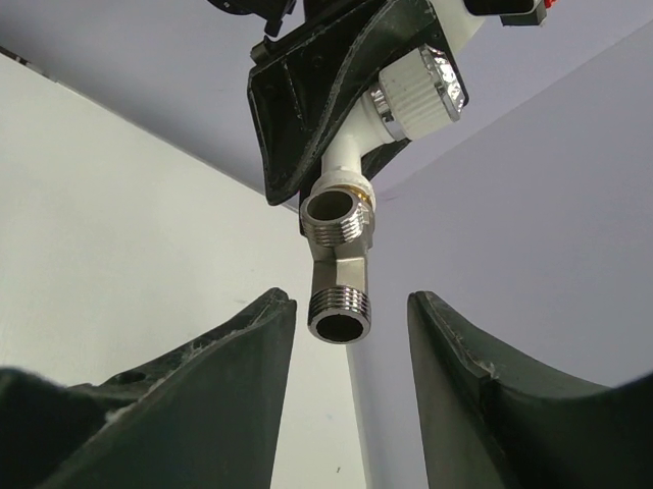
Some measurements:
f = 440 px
Input: Looking at this photo, what's the depth of the spot at (193, 154), in millimetres? Digits only.
Output: 878
Input: distance from the spot at (338, 145) to the spot at (193, 154), in millimetres? Digits only.
Output: 732
Input: Now determine: the spot at (310, 368) or the spot at (338, 145), which is farther from the camera?
Output: spot at (310, 368)
Input: Let me know the depth of the spot at (184, 213). I need it in millimetres. Digits only.
Output: 749
Input: Which is farther out, the spot at (537, 139) or the spot at (218, 396)?
Output: spot at (537, 139)
Input: Tell me the distance from the viewpoint to the spot at (606, 58). I need it in millimetres. Digits only.
Output: 749
Input: Straight-line distance, the spot at (218, 396) to the spot at (537, 139), in millimetres? Digits only.
Output: 862
